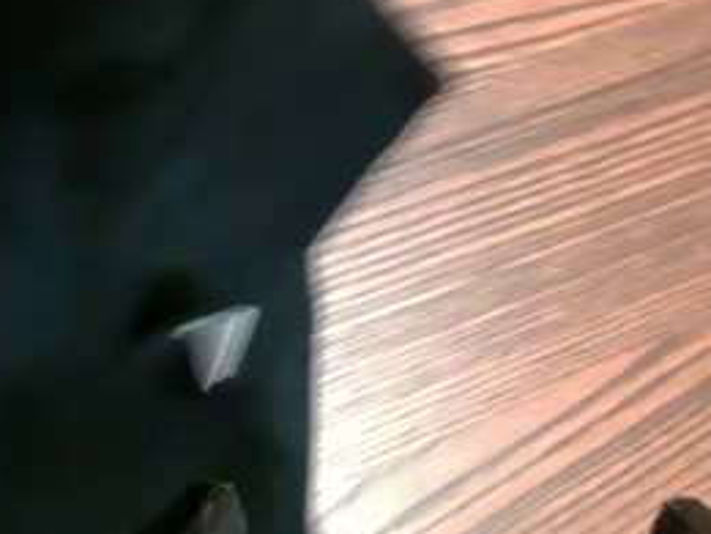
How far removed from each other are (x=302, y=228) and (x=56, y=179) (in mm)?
58

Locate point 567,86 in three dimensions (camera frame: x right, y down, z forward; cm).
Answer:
(5.7, -4.9, 23.3)

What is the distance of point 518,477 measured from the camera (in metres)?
0.283

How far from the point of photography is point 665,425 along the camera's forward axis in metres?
0.296

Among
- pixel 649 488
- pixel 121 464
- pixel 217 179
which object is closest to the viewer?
pixel 217 179

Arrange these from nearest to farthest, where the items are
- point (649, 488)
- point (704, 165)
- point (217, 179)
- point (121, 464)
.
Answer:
point (217, 179) < point (121, 464) < point (704, 165) < point (649, 488)

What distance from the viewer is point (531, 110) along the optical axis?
0.232 meters

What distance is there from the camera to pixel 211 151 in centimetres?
21.1

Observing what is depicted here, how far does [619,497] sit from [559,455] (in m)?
0.035

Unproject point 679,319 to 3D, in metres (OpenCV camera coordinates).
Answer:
(0.105, 0.017, 0.278)

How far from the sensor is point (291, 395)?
244 mm

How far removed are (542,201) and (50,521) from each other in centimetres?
15.3

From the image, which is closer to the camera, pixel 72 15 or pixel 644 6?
pixel 72 15

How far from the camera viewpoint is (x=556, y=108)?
234mm

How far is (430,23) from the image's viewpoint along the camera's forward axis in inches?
8.43

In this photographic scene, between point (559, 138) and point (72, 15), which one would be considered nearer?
point (72, 15)

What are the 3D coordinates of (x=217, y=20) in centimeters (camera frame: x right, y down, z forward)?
(-3.0, -5.5, 19.9)

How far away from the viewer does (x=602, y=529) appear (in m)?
0.305

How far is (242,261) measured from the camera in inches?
8.82

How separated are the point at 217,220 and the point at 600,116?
10.7 cm

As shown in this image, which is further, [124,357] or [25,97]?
[124,357]

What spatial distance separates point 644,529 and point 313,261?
169mm

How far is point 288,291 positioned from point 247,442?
0.045 m
